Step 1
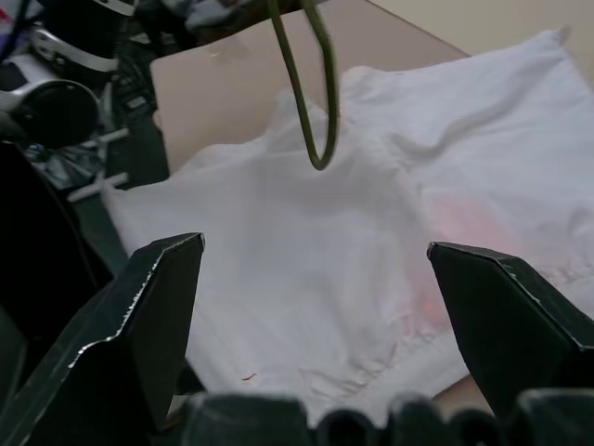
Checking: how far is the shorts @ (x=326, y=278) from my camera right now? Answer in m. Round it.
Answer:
0.27 m.
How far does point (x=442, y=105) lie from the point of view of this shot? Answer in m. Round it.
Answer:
Approximately 0.37 m.
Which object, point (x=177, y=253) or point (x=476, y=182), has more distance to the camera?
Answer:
Point (x=476, y=182) is the more distant one.
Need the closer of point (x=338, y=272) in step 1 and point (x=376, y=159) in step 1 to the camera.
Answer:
Point (x=338, y=272) in step 1 sits closer.
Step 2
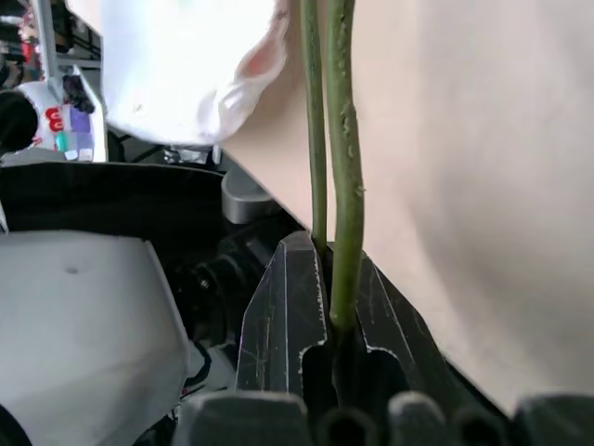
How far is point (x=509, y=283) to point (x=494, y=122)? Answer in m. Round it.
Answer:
approx 0.05 m
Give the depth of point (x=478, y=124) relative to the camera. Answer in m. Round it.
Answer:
I'd say 0.11 m.
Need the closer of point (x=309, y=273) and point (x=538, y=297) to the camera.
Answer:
Looks like point (x=309, y=273).
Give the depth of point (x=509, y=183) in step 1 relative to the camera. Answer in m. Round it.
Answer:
Somewhere near 0.29 m.
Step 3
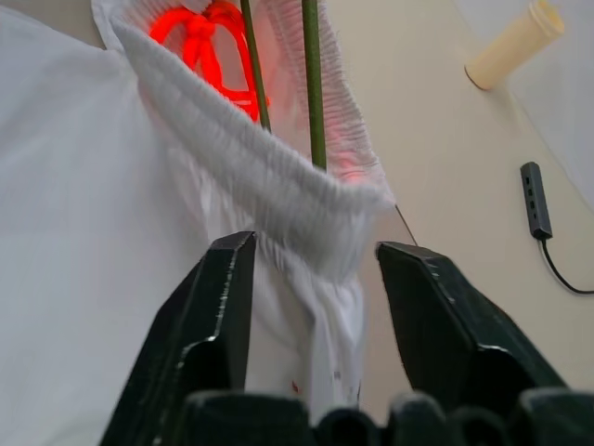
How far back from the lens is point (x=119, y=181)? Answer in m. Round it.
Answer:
Roughly 0.22 m from the viewpoint.
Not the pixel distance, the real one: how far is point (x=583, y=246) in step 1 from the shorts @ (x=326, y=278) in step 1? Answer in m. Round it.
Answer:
Best guess: 0.17 m.
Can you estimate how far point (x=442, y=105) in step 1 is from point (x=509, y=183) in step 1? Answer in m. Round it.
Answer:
Approximately 0.12 m.
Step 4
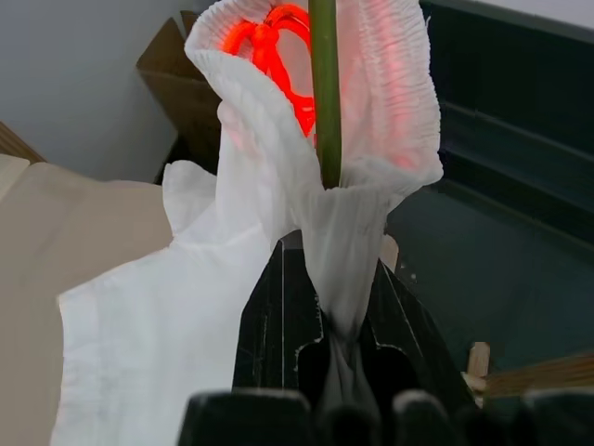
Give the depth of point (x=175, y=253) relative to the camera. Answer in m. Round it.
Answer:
Around 0.34 m.
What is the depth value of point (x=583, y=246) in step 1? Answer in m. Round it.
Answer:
Around 0.24 m.
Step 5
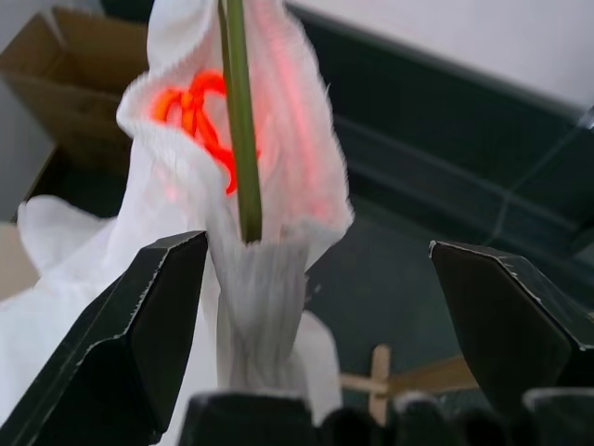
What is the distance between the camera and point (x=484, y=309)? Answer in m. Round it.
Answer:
The depth is 0.08 m.
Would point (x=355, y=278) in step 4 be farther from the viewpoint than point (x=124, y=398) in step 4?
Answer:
No
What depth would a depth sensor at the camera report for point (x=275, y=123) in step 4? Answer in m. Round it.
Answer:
Looks like 0.08 m.
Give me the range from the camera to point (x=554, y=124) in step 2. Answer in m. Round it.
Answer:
I'd estimate 0.09 m.
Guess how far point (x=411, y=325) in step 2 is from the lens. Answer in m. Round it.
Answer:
Looks like 0.06 m.
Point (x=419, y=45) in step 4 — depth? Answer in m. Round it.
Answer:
About 0.10 m from the camera.
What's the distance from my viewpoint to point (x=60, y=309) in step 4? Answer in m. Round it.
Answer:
I'd say 0.33 m.
